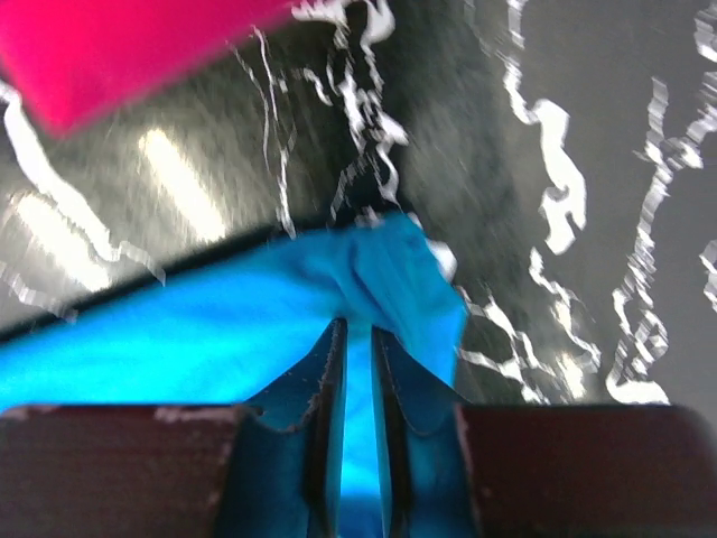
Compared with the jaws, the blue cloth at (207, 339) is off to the left.
